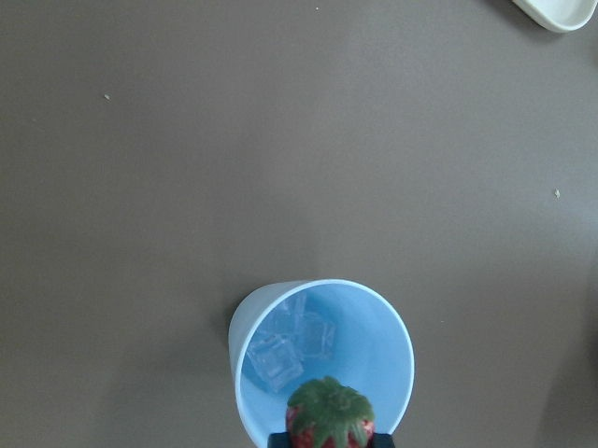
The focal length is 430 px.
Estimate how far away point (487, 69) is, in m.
0.306
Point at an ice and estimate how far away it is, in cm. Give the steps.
Pixel: (273, 355)
Edge pixels: (265, 339), (287, 383)
Apparent size = √((287 − 265)² + (383 − 339)²) = 49 px
Physical size ≈ 2.7 cm
Depth = focal length × physical size / apparent size = 430 × 2.7 / 49 = 23.7 cm
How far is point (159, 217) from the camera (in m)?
0.234
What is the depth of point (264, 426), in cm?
19.3
